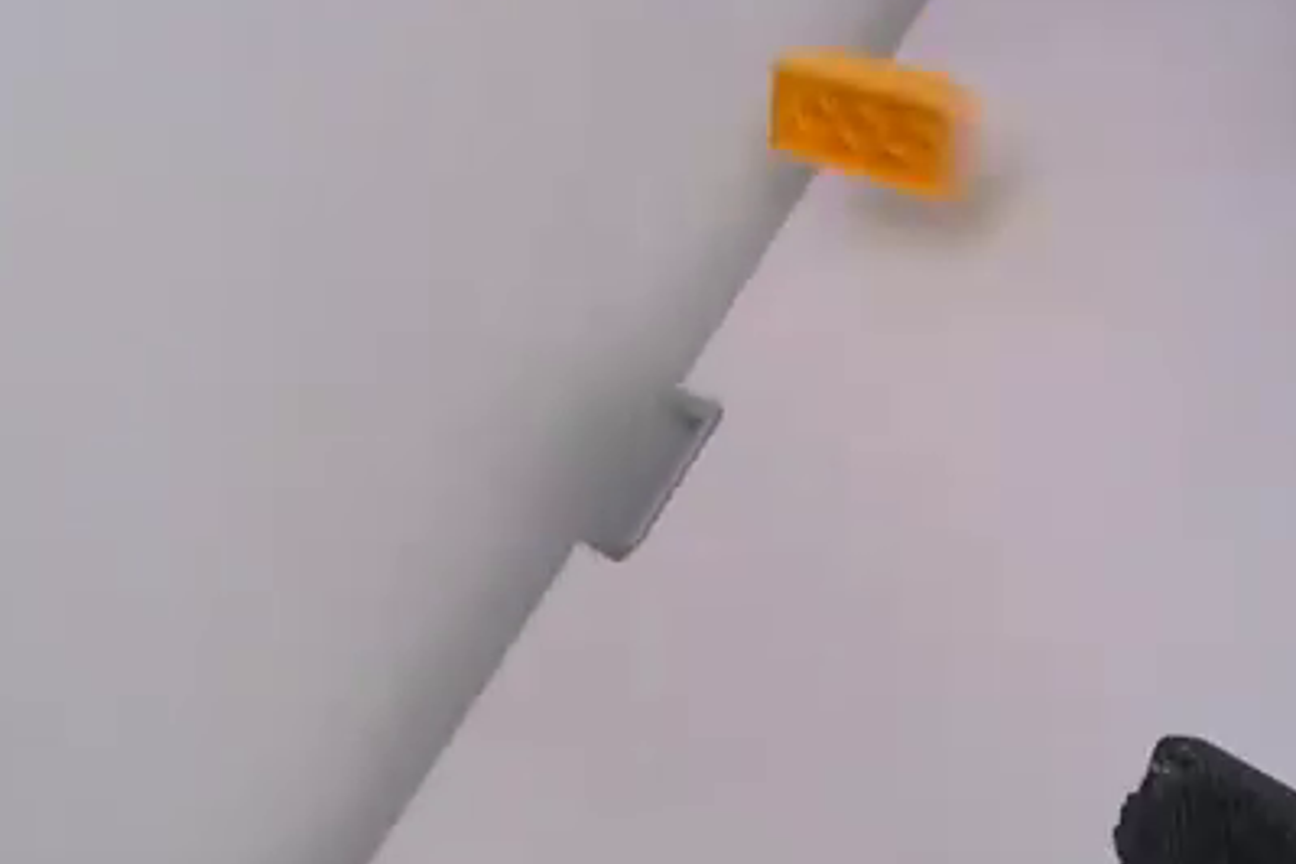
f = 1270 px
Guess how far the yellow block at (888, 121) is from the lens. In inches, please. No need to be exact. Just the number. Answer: 17
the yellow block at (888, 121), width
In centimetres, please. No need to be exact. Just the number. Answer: 4
